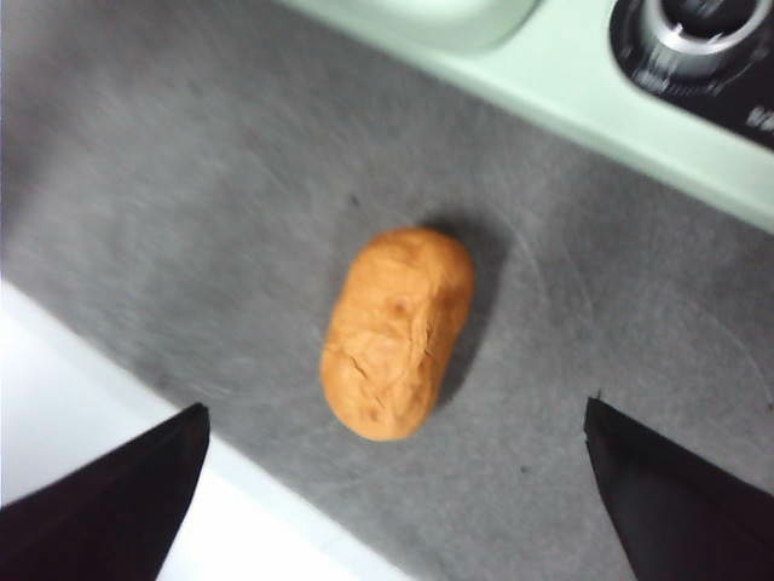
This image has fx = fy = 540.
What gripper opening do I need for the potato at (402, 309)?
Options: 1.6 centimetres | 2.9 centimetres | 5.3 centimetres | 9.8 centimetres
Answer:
5.3 centimetres
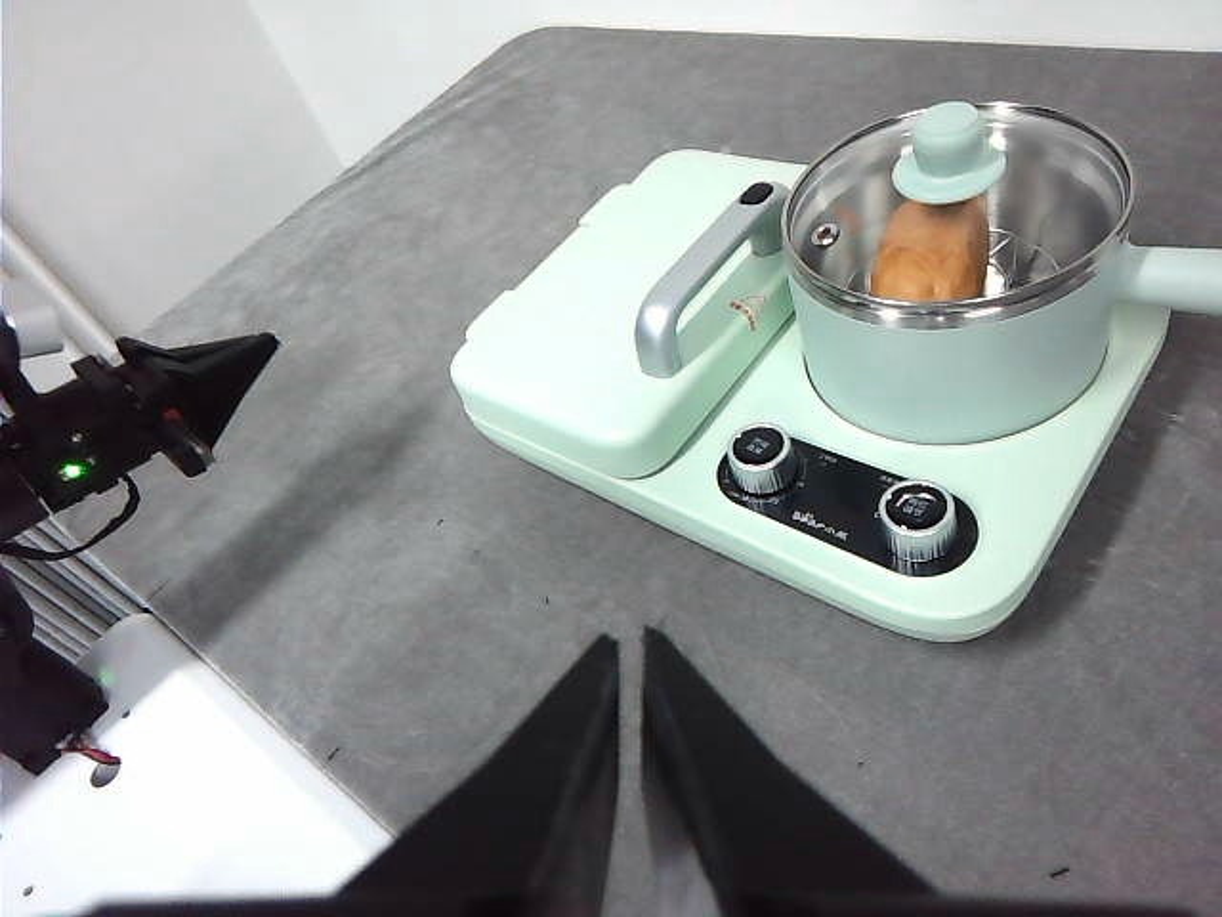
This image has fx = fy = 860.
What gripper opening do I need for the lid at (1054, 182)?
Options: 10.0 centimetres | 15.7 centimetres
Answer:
10.0 centimetres
